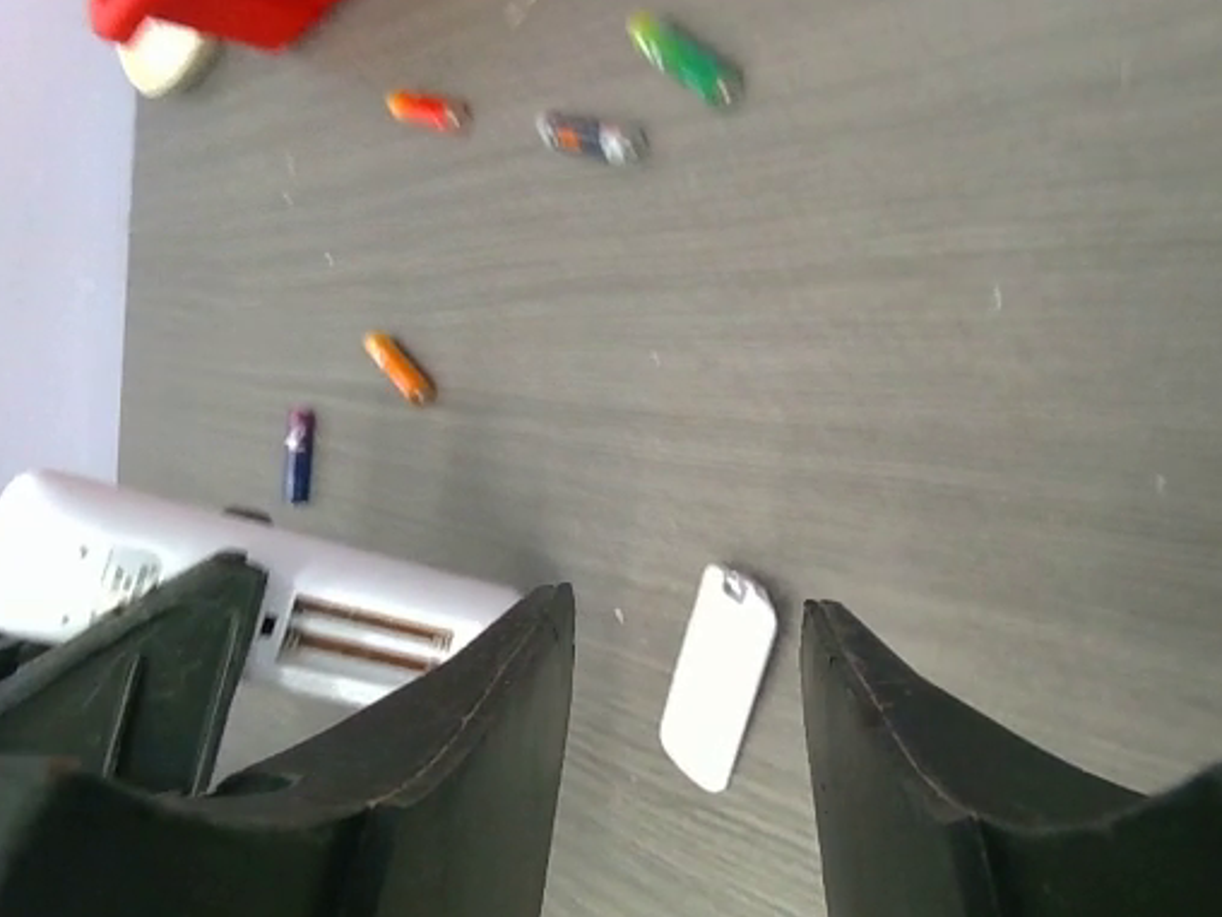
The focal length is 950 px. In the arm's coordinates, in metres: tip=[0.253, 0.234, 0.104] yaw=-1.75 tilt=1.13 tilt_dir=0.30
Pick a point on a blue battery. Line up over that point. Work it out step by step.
Blue battery: at (299, 424)
Going straight down, the gripper lands at: (953, 599)
Gap right in the image ≈ -0.311 m
Gap up in the image ≈ 0.067 m
Image right, in the arm's axes = (cos(yaw), sin(yaw)) = (cos(-1.75), sin(-1.75)) = (-0.178, -0.984)
Image up, in the arm's axes = (-sin(yaw), cos(yaw)) = (0.984, -0.178)
Move = gap right · image right + gap up · image up = -0.311 · (-0.178, -0.984) + 0.067 · (0.984, -0.178) = (0.121, 0.294) m
Target = tip + move = (0.253, 0.234) + (0.121, 0.294) = (0.374, 0.528) m
Distance to move = √(0.121² + 0.294²) = 0.318 m
Lined up to begin with (within 0.02 m)? 0.318 ≥ 0.02, so no
